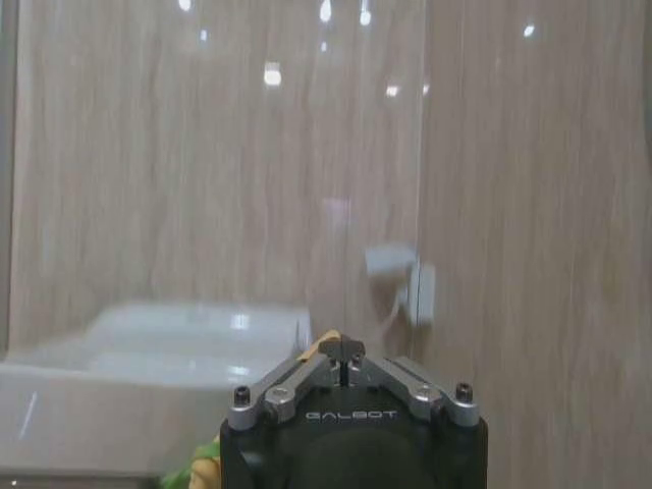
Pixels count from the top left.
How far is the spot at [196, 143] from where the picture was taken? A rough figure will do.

786 millimeters

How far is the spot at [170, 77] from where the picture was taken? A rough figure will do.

780 millimeters

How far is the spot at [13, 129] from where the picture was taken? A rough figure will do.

756 millimeters

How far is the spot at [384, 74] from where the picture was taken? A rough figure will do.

800 millimeters

